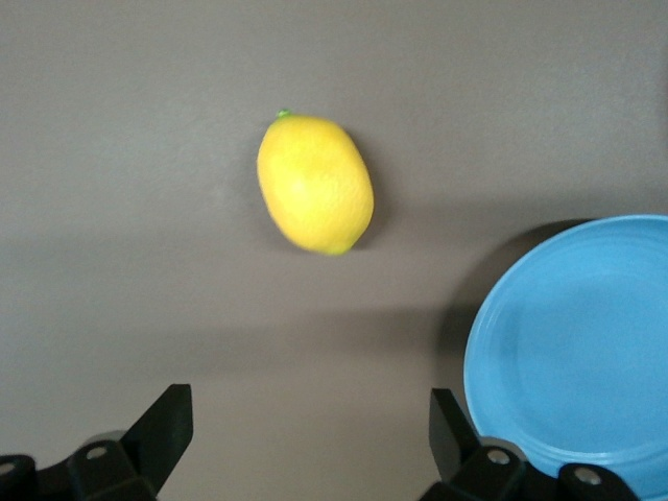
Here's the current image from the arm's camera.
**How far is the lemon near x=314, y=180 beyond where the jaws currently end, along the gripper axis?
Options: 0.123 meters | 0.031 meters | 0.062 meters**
0.062 meters

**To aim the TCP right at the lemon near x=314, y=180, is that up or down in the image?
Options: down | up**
up

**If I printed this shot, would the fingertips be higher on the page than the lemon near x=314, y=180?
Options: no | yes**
no

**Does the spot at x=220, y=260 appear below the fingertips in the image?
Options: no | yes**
no

